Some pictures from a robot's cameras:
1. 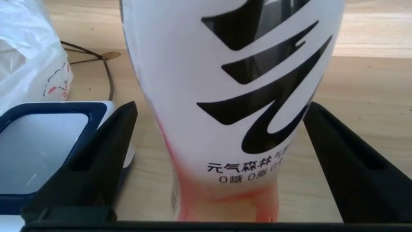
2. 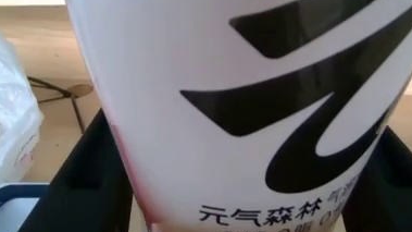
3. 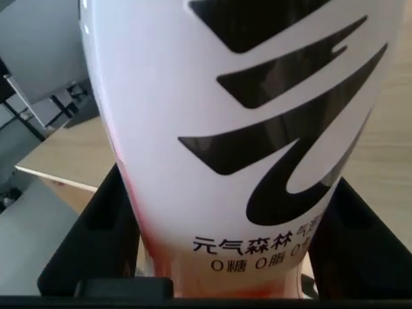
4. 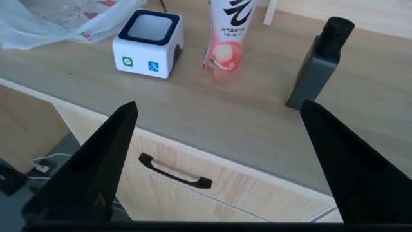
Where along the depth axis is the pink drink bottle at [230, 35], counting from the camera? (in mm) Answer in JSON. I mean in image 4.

{"result_mm": 295}

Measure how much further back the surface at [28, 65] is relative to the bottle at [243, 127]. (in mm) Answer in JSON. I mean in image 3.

{"result_mm": 933}

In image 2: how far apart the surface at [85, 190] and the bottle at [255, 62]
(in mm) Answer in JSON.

{"result_mm": 52}

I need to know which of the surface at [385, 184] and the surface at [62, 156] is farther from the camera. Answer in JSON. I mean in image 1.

{"result": "surface at [62, 156]"}

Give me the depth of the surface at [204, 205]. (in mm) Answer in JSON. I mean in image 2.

{"result_mm": 72}

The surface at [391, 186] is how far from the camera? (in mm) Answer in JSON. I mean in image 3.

{"result_mm": 259}

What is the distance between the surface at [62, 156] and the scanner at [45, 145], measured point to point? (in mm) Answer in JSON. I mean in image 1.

{"result_mm": 21}

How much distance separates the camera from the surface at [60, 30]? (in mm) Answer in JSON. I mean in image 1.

{"result_mm": 470}

